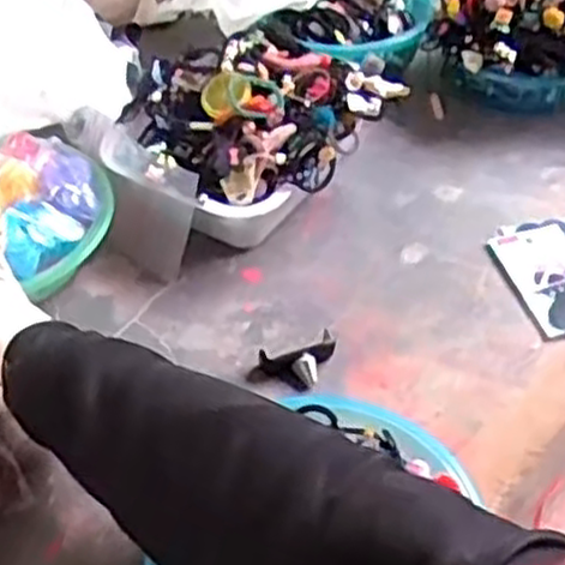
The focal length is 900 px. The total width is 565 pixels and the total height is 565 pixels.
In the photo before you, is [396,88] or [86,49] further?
[86,49]

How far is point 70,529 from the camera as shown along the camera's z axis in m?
0.69

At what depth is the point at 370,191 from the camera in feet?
3.19

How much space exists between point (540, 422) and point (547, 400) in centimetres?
2.7

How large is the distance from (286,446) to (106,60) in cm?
71.2

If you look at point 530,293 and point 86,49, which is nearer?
point 530,293

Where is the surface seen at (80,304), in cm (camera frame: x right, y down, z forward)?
(-19.3, 2.1, 85.9)

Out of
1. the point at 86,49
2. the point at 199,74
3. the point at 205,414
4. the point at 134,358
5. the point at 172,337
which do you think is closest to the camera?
the point at 205,414

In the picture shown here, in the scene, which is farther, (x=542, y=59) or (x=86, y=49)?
(x=86, y=49)

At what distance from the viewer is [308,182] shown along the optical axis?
88.6 centimetres

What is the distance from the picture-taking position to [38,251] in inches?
31.72

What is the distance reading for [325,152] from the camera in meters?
0.87

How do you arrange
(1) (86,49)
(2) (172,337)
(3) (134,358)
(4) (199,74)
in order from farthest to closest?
(1) (86,49), (4) (199,74), (2) (172,337), (3) (134,358)

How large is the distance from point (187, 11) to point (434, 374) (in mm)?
659

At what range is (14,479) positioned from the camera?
0.70 meters

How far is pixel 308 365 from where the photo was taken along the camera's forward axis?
0.79 meters

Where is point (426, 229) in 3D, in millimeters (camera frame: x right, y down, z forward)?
(147, -54, 927)

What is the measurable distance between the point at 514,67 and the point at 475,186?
0.14 m

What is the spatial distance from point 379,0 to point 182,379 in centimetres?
70.0

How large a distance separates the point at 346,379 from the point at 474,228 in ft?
0.80

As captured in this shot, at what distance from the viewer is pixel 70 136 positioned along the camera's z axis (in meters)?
0.98

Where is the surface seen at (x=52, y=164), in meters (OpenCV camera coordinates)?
(-0.223, -0.114, 0.863)

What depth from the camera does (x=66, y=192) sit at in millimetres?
841
